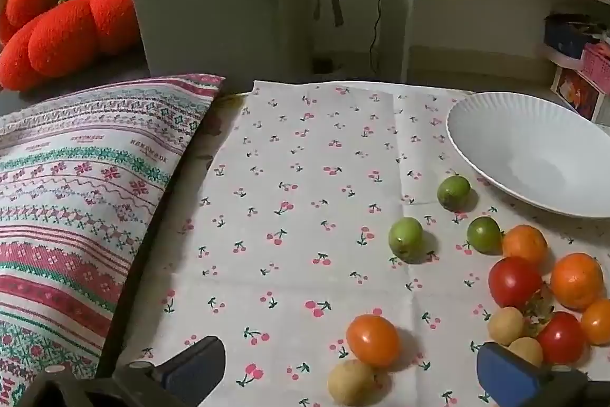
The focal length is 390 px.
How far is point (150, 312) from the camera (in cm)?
26.1
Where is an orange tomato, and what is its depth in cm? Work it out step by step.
Position in the image: (373, 340)
Endpoints: (352, 322), (395, 358)
Span in pixels = √((395 − 352)² + (358 − 322)²) = 56 px
Actual span ≈ 3.5 cm
Distance = focal length × actual span / span in pixels = 390 × 3.5 / 56 = 24.4 cm
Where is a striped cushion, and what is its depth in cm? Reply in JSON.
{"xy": [71, 176], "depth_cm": 25.9}
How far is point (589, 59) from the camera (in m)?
1.036
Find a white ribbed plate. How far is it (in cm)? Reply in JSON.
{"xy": [531, 147], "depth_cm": 39.5}
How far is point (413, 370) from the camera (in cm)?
24.0
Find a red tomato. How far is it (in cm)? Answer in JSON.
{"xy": [514, 281], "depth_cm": 25.2}
